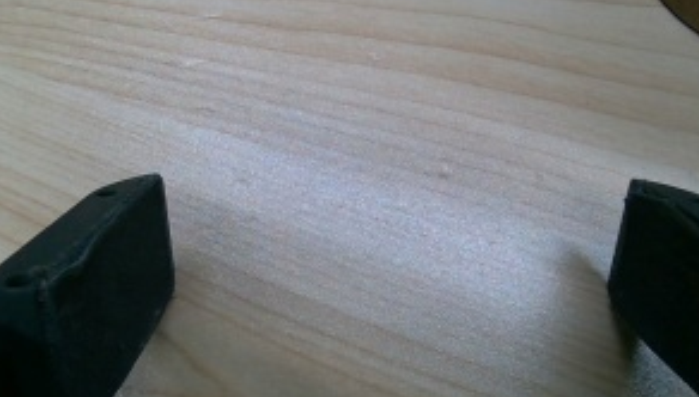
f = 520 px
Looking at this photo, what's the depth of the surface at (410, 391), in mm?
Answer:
Somewhere near 93 millimetres.
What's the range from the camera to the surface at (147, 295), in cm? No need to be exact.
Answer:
That's 8 centimetres.
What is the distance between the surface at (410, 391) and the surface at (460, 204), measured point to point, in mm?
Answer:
Looks like 38 millimetres.
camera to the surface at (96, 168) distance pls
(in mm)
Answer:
I'd say 111 millimetres.
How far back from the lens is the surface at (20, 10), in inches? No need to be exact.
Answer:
I'd estimate 5 inches.
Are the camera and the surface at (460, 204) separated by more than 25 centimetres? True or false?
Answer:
false
